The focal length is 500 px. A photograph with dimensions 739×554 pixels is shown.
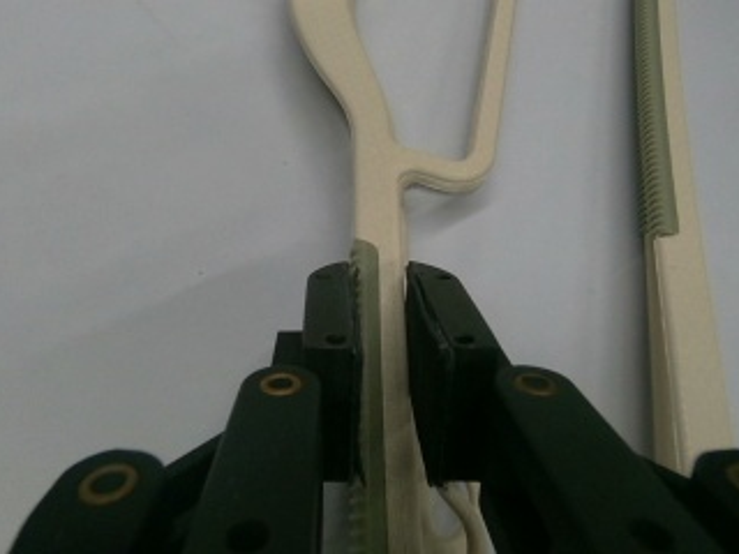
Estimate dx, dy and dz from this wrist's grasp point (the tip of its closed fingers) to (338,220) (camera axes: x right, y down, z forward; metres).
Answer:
(-0.008, -0.021, 0.008)

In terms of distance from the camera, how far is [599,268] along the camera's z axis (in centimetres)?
13.9

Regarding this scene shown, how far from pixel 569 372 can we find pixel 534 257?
31mm

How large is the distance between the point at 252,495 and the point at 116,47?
5.52 inches

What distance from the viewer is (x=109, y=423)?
10.1 centimetres

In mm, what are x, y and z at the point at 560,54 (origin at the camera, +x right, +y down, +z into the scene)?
(62, -74, 170)

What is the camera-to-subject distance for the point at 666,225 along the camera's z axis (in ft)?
0.412

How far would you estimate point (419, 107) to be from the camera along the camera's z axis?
15.1 centimetres

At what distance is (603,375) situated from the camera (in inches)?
4.86

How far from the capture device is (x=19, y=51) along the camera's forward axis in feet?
0.437

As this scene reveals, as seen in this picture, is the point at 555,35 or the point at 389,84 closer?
the point at 389,84

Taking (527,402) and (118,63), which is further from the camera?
(118,63)

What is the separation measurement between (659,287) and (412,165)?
0.203 feet

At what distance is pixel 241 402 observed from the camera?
0.219 ft

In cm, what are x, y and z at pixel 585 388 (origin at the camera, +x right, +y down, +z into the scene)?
(5.1, 2.7, 12.4)

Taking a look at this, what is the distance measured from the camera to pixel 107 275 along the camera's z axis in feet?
0.372

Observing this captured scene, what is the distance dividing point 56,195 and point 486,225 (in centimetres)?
11.1

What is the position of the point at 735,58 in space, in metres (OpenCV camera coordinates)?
(0.127, -0.076, 0.185)

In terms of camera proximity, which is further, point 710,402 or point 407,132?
point 407,132

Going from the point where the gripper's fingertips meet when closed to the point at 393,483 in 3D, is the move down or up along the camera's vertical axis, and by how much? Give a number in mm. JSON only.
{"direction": "down", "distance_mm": 27}

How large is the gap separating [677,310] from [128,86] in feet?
0.487

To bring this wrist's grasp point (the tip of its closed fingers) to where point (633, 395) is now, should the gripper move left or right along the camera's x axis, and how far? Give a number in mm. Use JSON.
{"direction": "right", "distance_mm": 55}

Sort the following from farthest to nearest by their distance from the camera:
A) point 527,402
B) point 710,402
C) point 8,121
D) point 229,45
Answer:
point 229,45 > point 8,121 > point 710,402 > point 527,402

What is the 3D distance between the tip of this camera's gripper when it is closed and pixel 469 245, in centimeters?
3.7

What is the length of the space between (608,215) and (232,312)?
4.23 inches

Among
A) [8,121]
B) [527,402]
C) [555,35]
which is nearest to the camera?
[527,402]

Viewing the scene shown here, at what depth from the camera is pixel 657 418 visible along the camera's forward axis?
0.338 feet
